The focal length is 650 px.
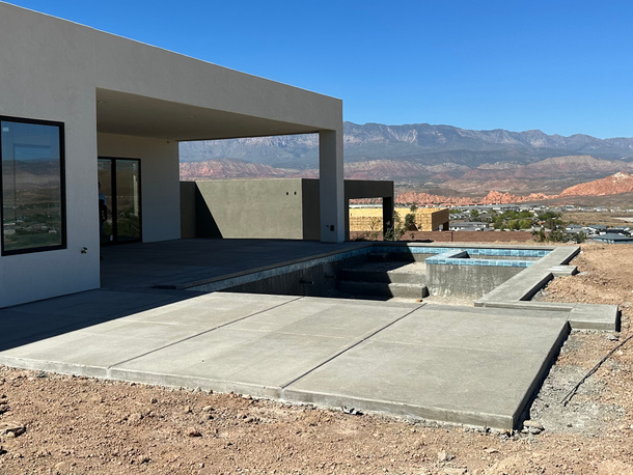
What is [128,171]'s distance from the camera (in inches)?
630

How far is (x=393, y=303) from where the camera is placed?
7656 millimetres

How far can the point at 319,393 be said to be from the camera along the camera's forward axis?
4324mm

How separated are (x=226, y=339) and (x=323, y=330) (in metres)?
0.96

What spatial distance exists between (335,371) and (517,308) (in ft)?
11.3

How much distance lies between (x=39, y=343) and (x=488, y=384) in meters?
3.83

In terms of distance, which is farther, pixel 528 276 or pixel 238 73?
pixel 238 73

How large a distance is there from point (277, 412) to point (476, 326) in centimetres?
286

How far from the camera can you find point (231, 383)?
4591 mm

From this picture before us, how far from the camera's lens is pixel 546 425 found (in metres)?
4.06

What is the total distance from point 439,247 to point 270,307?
895 cm

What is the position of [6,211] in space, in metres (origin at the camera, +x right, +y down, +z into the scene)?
(-3.75, -0.31, 7.53)

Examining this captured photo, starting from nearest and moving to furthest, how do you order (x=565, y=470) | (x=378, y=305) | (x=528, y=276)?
1. (x=565, y=470)
2. (x=378, y=305)
3. (x=528, y=276)

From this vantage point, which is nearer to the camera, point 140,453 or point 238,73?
point 140,453

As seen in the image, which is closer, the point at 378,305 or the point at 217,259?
the point at 378,305

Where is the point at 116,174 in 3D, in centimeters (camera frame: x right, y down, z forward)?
(-495, -155, 1559)

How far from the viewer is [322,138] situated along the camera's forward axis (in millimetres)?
16617

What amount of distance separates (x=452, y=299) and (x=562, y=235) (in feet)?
53.5

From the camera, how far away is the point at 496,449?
3.65m

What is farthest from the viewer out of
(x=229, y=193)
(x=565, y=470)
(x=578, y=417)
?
(x=229, y=193)

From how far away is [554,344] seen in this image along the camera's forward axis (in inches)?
226

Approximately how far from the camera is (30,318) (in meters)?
6.88

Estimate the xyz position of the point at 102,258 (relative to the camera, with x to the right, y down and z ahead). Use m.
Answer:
(-4.41, 0.44, 13.03)
